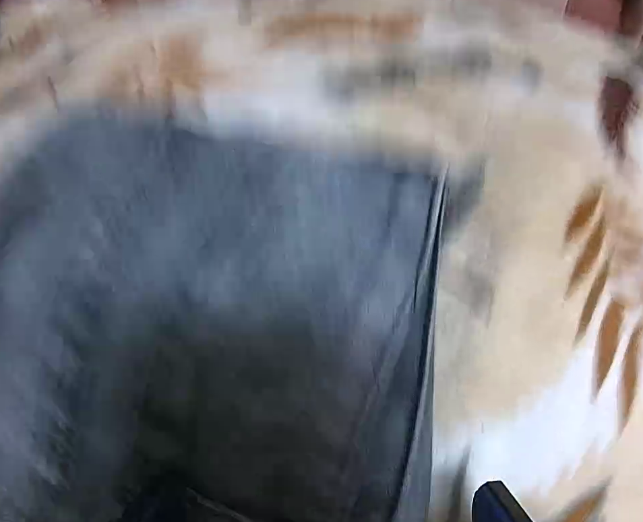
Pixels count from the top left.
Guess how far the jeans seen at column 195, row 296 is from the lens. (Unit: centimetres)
13.6 centimetres
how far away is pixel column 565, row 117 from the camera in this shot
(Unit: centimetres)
25.0 centimetres
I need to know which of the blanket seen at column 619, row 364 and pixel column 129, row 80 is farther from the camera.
pixel column 129, row 80
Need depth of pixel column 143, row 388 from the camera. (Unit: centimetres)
12.1 centimetres
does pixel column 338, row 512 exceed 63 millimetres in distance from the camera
yes
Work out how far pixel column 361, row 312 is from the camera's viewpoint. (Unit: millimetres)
136 millimetres
